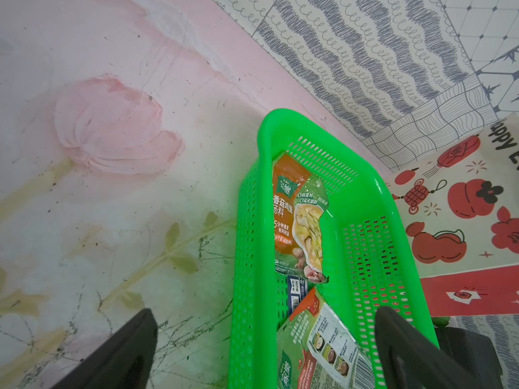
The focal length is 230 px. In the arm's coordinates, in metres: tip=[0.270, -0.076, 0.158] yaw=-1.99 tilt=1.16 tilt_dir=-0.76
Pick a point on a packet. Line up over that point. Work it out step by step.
Packet: pixel (300, 201)
Going straight down, the gripper lands at: (162, 334)
Offset right in the image ~ 0.149 m
Offset up in the image ~ 0.159 m
Image right, in the arm's axes = (cos(yaw), sin(yaw)) = (cos(-1.99), sin(-1.99)) = (-0.407, -0.913)
Image up, in the arm's axes = (-sin(yaw), cos(yaw)) = (0.913, -0.407)
Move = offset right * image right + offset up * image up = 0.149 * (-0.407, -0.913) + 0.159 * (0.913, -0.407) = (0.085, -0.201) m
Goal = tip + move = (0.270, -0.076) + (0.085, -0.201) = (0.355, -0.277) m
Length of the move = sqrt(0.085**2 + (-0.201)**2) = 0.218 m
Lined up already (within 0.02 m)? 0.218 >= 0.02, so no
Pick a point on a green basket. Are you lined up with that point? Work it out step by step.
Green basket: pixel (370, 269)
Going straight down, the gripper lands at: (162, 334)
Offset right in the image ~ 0.265 m
Offset up in the image ~ 0.083 m
Image right, in the arm's axes = (cos(yaw), sin(yaw)) = (cos(-1.99), sin(-1.99)) = (-0.407, -0.913)
Image up, in the arm's axes = (-sin(yaw), cos(yaw)) = (0.913, -0.407)
Move = offset right * image right + offset up * image up = 0.265 * (-0.407, -0.913) + 0.083 * (0.913, -0.407) = (-0.032, -0.276) m
Goal = tip + move = (0.270, -0.076) + (-0.032, -0.276) = (0.238, -0.352) m
Length of the move = sqrt((-0.032)**2 + (-0.276)**2) = 0.278 m
Lined up (within 0.02 m)? 0.278 >= 0.02, so no
